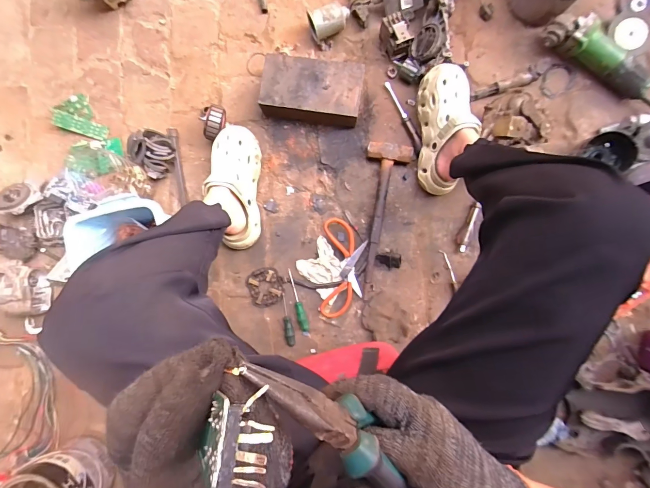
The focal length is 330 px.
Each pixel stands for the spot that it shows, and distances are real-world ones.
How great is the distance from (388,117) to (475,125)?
198 mm

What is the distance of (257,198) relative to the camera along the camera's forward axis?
0.779 meters

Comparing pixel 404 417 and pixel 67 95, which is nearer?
pixel 404 417

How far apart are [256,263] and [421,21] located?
67.0cm

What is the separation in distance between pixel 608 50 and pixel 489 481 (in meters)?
0.862

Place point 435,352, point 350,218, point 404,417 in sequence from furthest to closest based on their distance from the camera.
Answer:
point 350,218, point 435,352, point 404,417

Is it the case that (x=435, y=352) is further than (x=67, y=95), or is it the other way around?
(x=67, y=95)

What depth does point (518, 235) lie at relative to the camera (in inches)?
13.59

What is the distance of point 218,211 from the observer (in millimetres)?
584

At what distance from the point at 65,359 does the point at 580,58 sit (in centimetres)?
101.5

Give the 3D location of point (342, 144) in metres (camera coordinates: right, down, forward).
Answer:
(0.042, -0.230, 0.771)

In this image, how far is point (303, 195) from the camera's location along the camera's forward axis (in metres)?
0.785

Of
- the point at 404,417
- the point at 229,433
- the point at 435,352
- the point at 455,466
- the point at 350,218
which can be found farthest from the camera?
the point at 350,218

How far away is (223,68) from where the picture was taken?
78.3cm

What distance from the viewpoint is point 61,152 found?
0.803 metres

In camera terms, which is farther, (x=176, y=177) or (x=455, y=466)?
(x=176, y=177)

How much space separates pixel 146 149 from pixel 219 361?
73.9 cm

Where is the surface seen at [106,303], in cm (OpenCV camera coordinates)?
(-22.1, 6.0, 33.5)

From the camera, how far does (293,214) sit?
0.784m

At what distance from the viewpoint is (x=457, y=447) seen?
0.663 feet

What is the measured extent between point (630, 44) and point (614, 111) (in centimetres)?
14.4

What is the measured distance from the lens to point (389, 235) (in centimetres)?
77.4

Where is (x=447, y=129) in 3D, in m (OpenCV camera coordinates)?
(0.243, -0.228, 0.659)
